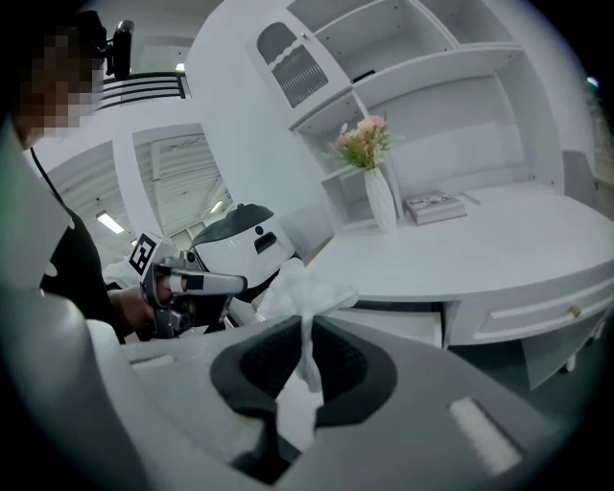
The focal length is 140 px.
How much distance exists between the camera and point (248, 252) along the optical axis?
748 mm

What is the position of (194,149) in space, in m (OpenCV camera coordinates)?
(-1.908, -1.603, 1.796)

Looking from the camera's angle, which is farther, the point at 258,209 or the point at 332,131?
the point at 258,209

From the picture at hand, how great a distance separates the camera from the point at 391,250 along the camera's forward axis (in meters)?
0.356

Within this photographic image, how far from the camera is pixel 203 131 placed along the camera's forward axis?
1.225m

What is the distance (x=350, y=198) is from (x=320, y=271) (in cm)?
56.2

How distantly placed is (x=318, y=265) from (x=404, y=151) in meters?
0.669

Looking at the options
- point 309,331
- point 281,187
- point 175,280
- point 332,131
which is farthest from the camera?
point 281,187

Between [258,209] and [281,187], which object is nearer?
[258,209]

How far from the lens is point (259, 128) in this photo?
89.5 cm

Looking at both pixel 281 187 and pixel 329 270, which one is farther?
pixel 281 187

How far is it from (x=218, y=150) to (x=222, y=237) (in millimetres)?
1219

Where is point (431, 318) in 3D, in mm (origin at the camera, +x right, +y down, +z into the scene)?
(284, 172, 251)

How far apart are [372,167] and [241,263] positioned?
723 mm

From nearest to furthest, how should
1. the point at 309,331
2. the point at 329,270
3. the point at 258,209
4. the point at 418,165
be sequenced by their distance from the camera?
1. the point at 309,331
2. the point at 329,270
3. the point at 418,165
4. the point at 258,209

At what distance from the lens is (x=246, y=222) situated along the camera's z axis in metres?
0.759

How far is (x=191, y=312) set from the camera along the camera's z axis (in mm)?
186

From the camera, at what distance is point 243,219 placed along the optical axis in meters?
0.753

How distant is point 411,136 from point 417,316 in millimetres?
740

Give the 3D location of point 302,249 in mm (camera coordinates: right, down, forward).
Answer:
(-45, 47, 1229)

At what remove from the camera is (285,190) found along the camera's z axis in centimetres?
104.8

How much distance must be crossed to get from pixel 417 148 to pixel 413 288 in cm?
67.7

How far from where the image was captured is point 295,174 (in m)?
0.935
